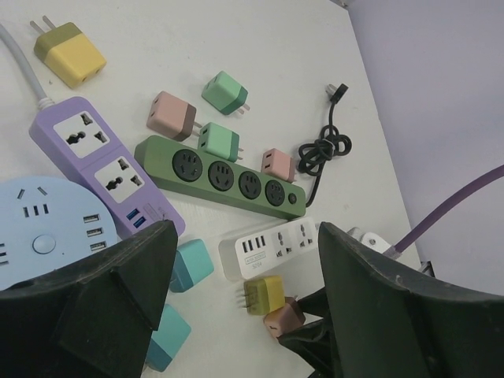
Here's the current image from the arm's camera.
Operator: Would a 12 cm gap between the fingers be too small for the green power strip at (179, 168)?
Robot: no
Operator: If the white power strip at (249, 255) were slid to the green power strip at (179, 168), which way would it move in the image, down or up?
Robot: up
